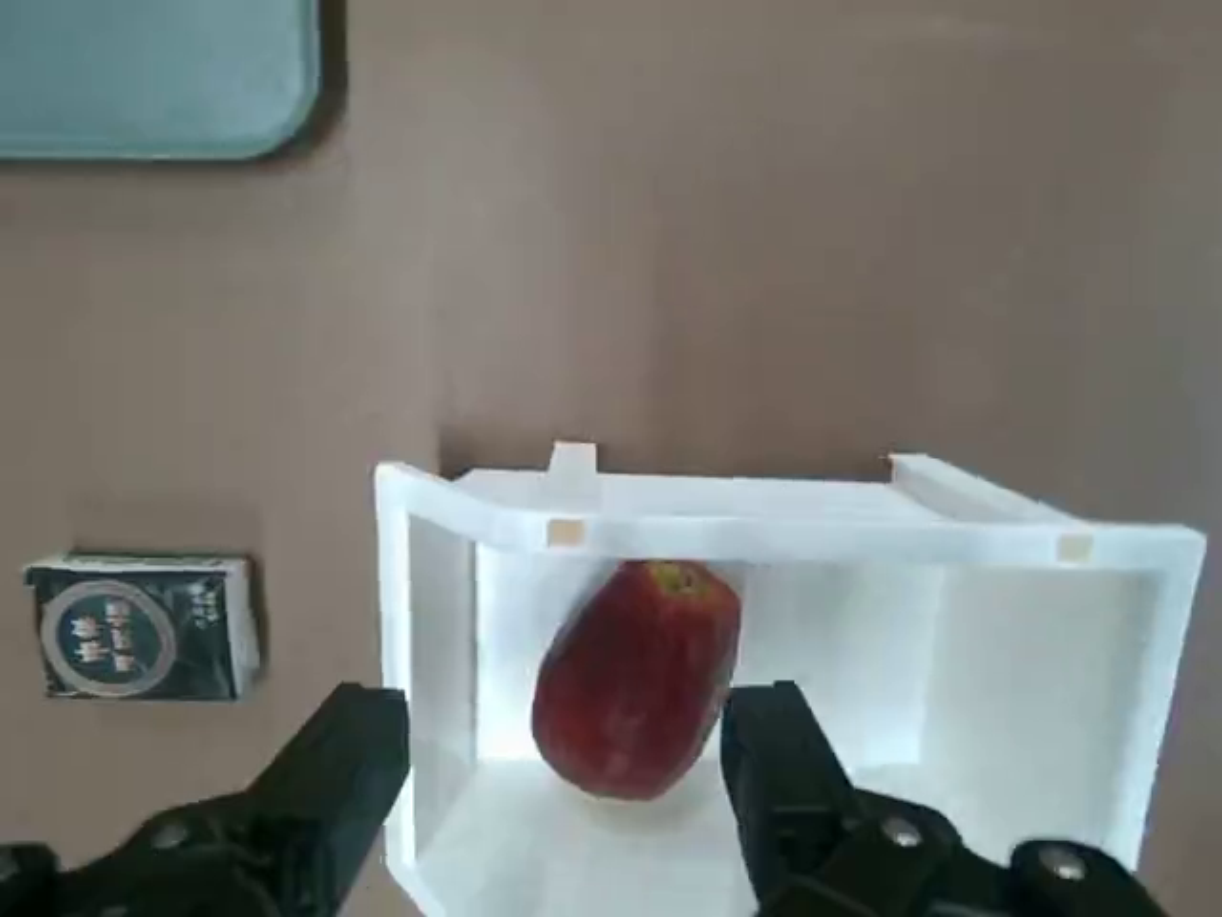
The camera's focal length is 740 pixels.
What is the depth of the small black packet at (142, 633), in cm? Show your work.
Physical size ≈ 5.6 cm
Edges: (141, 700), (144, 555)
Size in pixels = √((144 - 141)² + (700 - 555)²) = 145 px
Distance = focal length × physical size / size in pixels = 740 × 5.6 / 145 = 28.6 cm
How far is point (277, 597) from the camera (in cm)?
30.4
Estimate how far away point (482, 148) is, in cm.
27.3
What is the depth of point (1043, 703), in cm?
24.7
